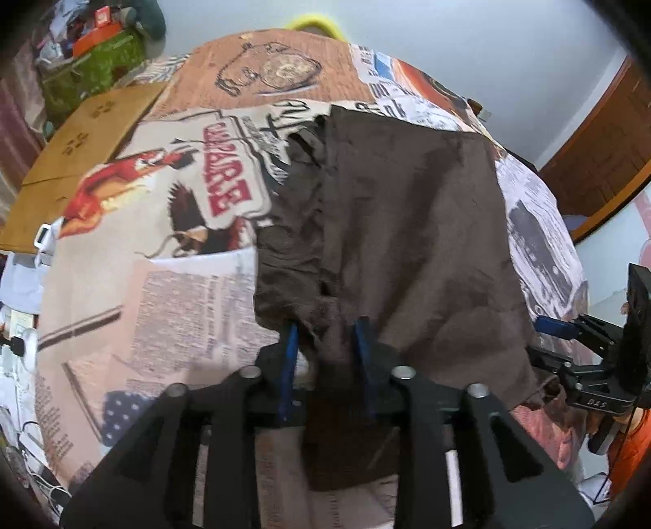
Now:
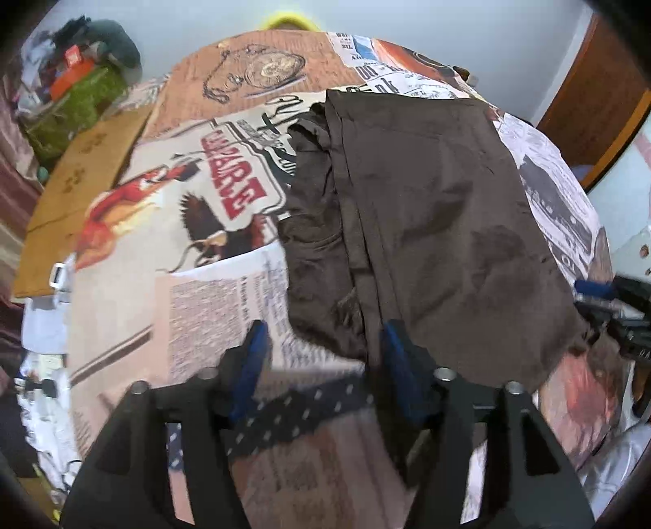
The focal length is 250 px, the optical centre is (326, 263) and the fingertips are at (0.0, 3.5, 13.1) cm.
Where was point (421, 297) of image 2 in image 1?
[382, 326]
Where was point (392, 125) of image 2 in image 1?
[388, 150]
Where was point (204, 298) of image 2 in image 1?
[174, 289]
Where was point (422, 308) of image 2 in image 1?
[381, 337]
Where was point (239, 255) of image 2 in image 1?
[214, 253]
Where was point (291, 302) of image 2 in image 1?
[254, 307]
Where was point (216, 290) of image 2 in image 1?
[187, 283]
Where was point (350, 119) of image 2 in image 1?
[348, 137]
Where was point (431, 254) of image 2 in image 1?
[400, 285]
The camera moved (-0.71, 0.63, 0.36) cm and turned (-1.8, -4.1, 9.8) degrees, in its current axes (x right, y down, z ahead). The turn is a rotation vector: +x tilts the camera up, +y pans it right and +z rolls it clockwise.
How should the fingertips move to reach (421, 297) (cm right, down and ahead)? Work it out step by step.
Same point in image 1: (382, 326)
Lens distortion: too large to triangulate
Depth by eye ≈ 13.9 cm
Right of the camera ≈ 5.6 cm
Down from the camera ≈ 2.0 cm
From the fingertips = (right, down, depth) - fingertips = (5.6, 2.0, 13.9) - (0.0, 3.5, 13.1) = (5.6, -1.5, 0.8) cm
Between the fingers? no
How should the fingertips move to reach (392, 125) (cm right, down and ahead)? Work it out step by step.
Same point in image 1: (388, 150)
Lens distortion: too large to triangulate
Depth by eye ≈ 22.1 cm
Right of the camera ≈ 6.8 cm
Down from the camera ≈ -14.1 cm
From the fingertips = (right, down, depth) - fingertips = (6.8, -14.1, 22.1) - (0.0, 3.5, 13.1) = (6.8, -17.6, 9.0) cm
Between the fingers? no
